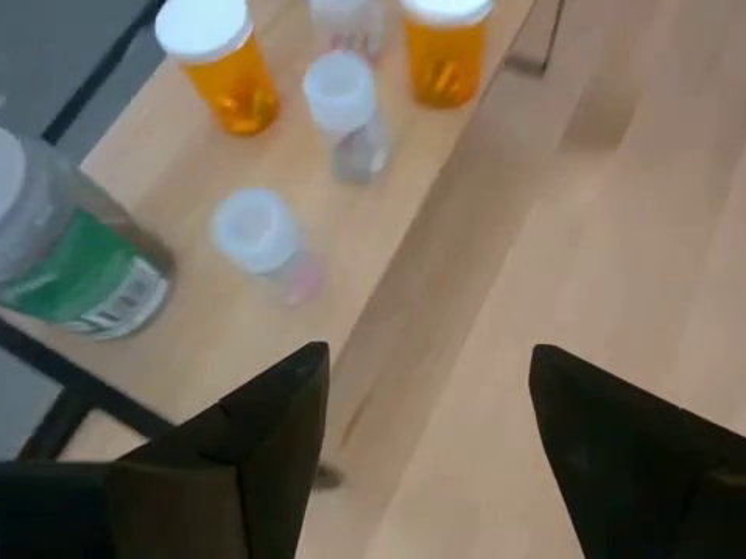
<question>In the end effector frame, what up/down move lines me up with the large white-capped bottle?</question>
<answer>up 14 millimetres</answer>
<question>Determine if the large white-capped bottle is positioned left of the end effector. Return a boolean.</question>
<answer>true</answer>
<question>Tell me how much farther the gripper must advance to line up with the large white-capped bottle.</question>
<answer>68 millimetres</answer>
